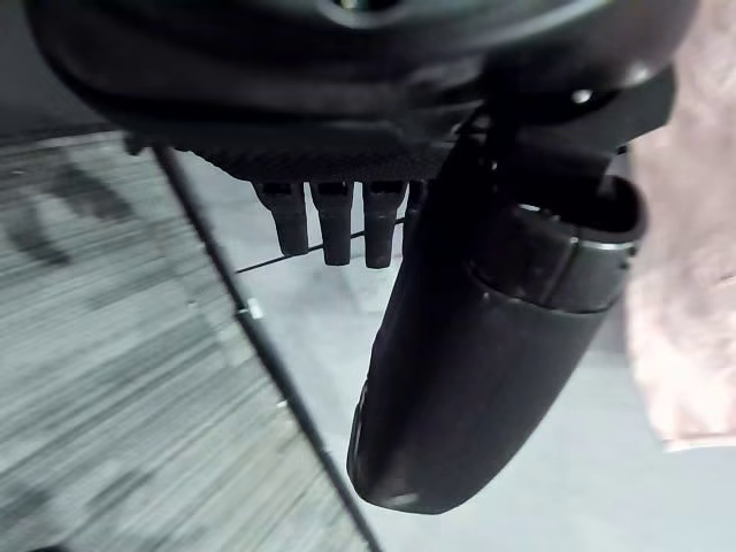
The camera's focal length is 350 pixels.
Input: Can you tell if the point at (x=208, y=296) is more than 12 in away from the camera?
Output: yes
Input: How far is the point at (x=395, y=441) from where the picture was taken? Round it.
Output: 0.07 m
